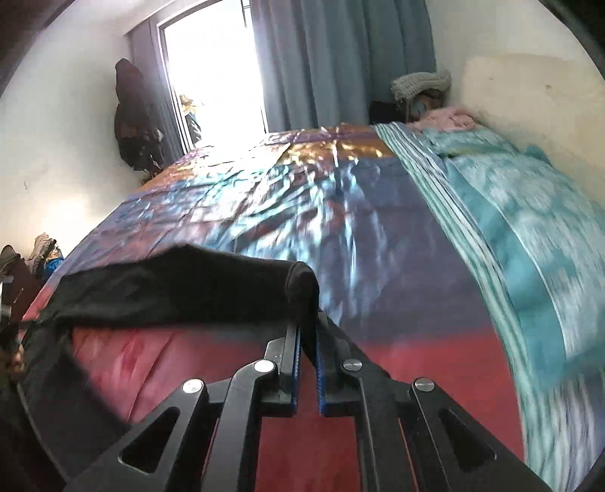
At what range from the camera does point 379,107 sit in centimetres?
166.6

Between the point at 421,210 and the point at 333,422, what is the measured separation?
405 millimetres

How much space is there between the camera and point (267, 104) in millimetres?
1898

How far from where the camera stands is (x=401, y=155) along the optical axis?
675mm

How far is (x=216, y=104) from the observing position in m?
2.40

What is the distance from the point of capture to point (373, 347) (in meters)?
0.23

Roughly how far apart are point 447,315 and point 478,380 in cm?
9.4

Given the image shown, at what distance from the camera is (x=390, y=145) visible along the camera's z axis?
0.78m

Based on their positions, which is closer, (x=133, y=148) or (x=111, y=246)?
(x=111, y=246)

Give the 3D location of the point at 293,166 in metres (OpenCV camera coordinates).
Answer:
(-0.040, -0.286, 0.680)

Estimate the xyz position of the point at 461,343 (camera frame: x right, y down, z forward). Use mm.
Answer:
(178, 97, 209)

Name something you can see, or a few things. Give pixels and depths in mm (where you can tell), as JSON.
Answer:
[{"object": "pink cloth", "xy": [450, 117], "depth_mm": 764}, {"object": "teal blanket", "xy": [529, 227]}]

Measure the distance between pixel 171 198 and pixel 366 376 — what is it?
0.79 metres

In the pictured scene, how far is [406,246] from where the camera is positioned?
350 millimetres

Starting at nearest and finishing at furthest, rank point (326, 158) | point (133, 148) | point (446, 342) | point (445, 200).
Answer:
point (446, 342) < point (445, 200) < point (326, 158) < point (133, 148)

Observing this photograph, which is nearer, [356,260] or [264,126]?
[356,260]

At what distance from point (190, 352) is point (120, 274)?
0.834 feet

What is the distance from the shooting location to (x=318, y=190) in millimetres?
528
